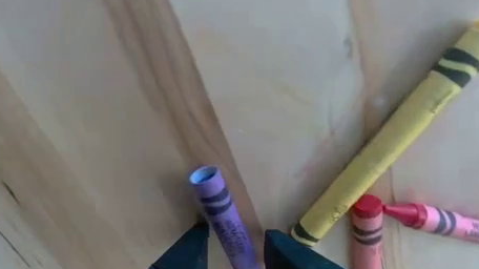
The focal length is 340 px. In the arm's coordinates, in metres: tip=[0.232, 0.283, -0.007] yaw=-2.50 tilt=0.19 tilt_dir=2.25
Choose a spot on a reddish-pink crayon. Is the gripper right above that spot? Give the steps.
Reddish-pink crayon: pixel (367, 209)
Spot straight below the gripper: (242, 242)
Gap right in the picture ≈ 0.038 m
Gap up in the picture ≈ 0.012 m
Picture right, in the arm's axes = (cos(yaw), sin(yaw)) = (cos(-2.50), sin(-2.50)) = (-0.801, -0.598)
Picture up, in the arm's axes = (-sin(yaw), cos(yaw)) = (0.598, -0.801)
Move = gap right × picture right + gap up × picture up = 0.038 × (-0.801, -0.598) + 0.012 × (0.598, -0.801) = (-0.023, -0.032) m
Target = tip + move = (0.232, 0.283) + (-0.023, -0.032) = (0.209, 0.251) m
Length of the move = √((-0.023)² + (-0.032)²) = 0.039 m
Lined up (within 0.02 m)? 0.039 ≥ 0.02, so no
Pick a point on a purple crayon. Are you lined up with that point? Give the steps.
Purple crayon: pixel (206, 178)
Spot straight below the gripper: (242, 242)
Gap right in the picture ≈ -0.011 m
Gap up in the picture ≈ 0.025 m
Picture right, in the arm's axes = (cos(yaw), sin(yaw)) = (cos(-2.50), sin(-2.50)) = (-0.801, -0.598)
Picture up, in the arm's axes = (-sin(yaw), cos(yaw)) = (0.598, -0.801)
Move = gap right × picture right + gap up × picture up = -0.011 × (-0.801, -0.598) + 0.025 × (0.598, -0.801) = (0.024, -0.013) m
Target = tip + move = (0.232, 0.283) + (0.024, -0.013) = (0.256, 0.270) m
Length of the move = √(0.024² + (-0.013)²) = 0.027 m
Lined up (within 0.02 m)? 0.027 ≥ 0.02, so no
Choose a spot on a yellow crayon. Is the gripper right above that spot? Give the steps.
Yellow crayon: pixel (474, 50)
Spot straight below the gripper: (242, 242)
Gap right in the picture ≈ 0.054 m
Gap up in the picture ≈ 0.057 m
Picture right, in the arm's axes = (cos(yaw), sin(yaw)) = (cos(-2.50), sin(-2.50)) = (-0.801, -0.598)
Picture up, in the arm's axes = (-sin(yaw), cos(yaw)) = (0.598, -0.801)
Move = gap right × picture right + gap up × picture up = 0.054 × (-0.801, -0.598) + 0.057 × (0.598, -0.801) = (-0.009, -0.078) m
Target = tip + move = (0.232, 0.283) + (-0.009, -0.078) = (0.223, 0.205) m
Length of the move = √((-0.009)² + (-0.078)²) = 0.079 m
Lined up (within 0.02 m)? 0.079 ≥ 0.02, so no
